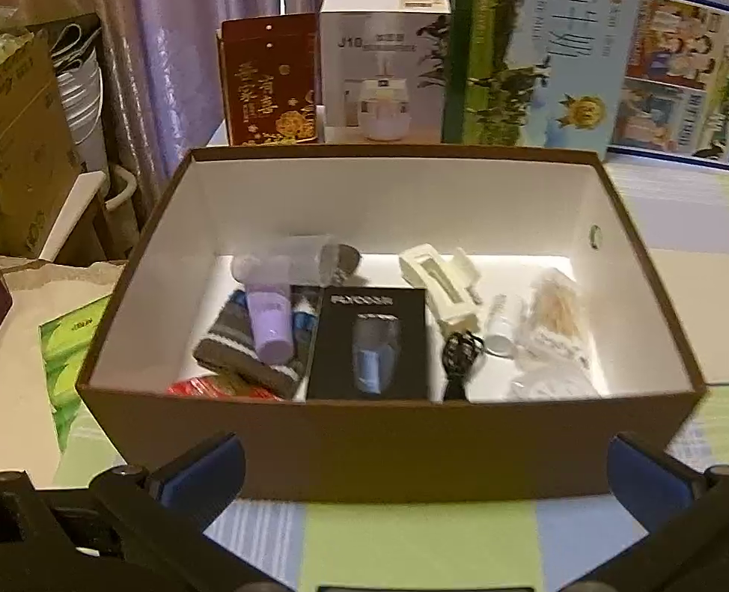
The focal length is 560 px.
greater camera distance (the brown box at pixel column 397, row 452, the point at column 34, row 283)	The point at column 34, row 283
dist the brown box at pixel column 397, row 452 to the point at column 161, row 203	245 mm
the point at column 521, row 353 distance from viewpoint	417 mm
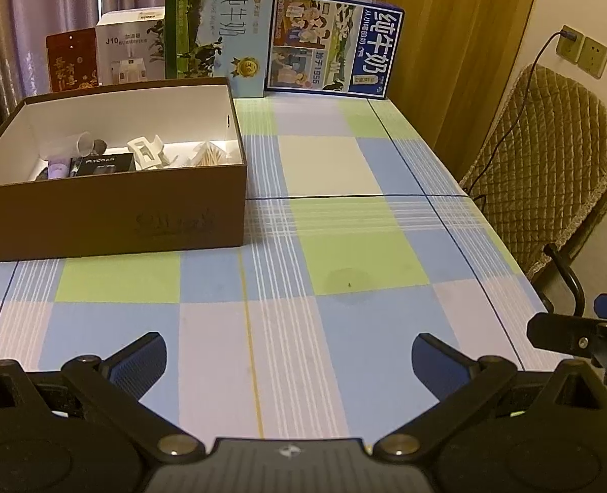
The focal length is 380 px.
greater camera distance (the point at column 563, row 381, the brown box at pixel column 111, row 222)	The brown box at pixel column 111, row 222
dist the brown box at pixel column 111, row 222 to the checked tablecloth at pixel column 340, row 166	367 mm
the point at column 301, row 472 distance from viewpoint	53 mm
